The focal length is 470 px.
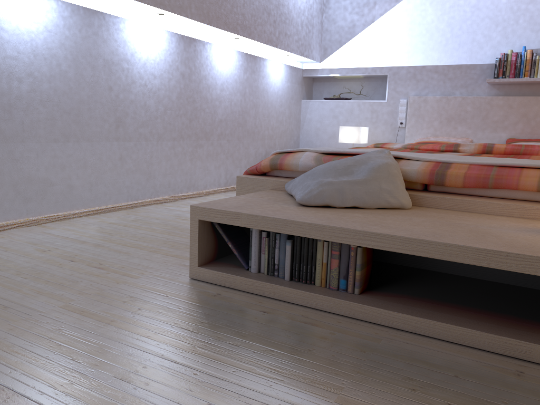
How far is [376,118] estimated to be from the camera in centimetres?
515

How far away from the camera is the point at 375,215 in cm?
179

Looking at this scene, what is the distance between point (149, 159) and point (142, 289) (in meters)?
1.91

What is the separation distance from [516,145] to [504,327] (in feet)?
8.46

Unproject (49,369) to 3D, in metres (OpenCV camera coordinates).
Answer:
(-0.55, 0.42, 1.18)

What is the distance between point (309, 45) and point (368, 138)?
3.96ft

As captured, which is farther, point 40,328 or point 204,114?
point 204,114

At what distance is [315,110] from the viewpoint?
550cm

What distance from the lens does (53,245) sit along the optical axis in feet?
7.64

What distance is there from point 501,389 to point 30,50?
2.74 m

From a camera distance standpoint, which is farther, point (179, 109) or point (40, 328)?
point (179, 109)

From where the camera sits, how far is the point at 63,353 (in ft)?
4.14

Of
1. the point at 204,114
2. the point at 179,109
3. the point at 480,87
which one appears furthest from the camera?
the point at 480,87

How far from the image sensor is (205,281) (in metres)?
1.87

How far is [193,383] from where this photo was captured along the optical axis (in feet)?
3.75

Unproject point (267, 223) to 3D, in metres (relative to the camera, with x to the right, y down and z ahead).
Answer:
(-0.01, 0.08, 1.69)

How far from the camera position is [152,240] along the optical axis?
251 centimetres

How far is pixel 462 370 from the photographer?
1255 mm

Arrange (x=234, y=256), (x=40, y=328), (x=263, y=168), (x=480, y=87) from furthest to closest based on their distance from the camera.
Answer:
(x=480, y=87) → (x=263, y=168) → (x=234, y=256) → (x=40, y=328)

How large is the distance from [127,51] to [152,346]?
246 centimetres

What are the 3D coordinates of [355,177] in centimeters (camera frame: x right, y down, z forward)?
(36, -10, 199)

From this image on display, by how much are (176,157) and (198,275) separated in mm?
2045

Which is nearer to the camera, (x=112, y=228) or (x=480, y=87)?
(x=112, y=228)
